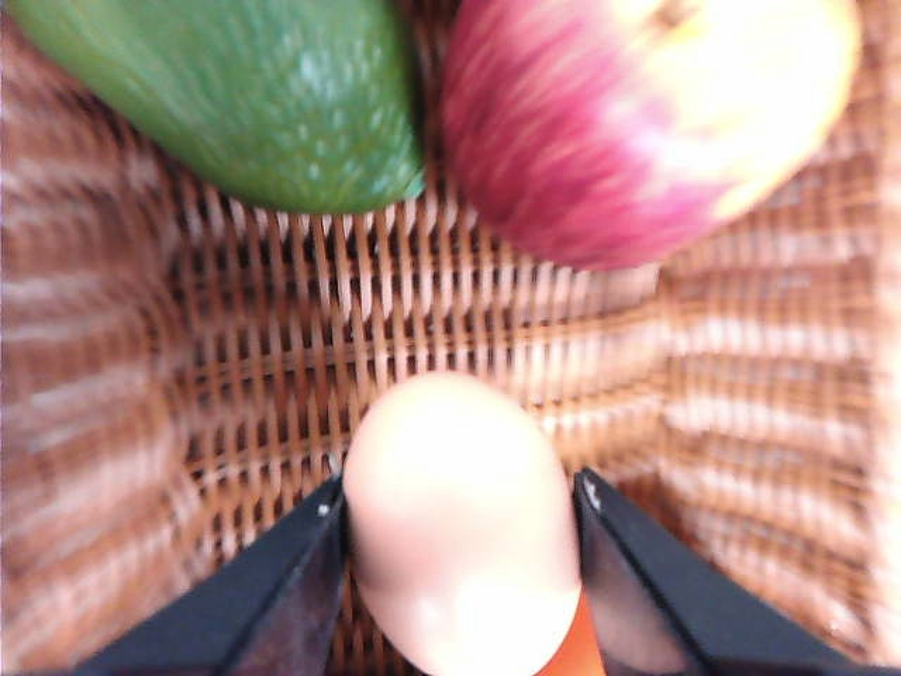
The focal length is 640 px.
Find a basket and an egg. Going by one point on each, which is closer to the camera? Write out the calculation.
Basket: at (202, 344), depth ≈ 15.8 cm
Egg: at (461, 520), depth ≈ 10.6 cm
Depths: 10.6 < 15.8
Closer to the camera: egg
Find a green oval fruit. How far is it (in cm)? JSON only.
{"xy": [286, 99], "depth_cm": 10.9}
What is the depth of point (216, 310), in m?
0.158
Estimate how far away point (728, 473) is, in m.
0.170
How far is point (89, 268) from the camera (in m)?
0.132
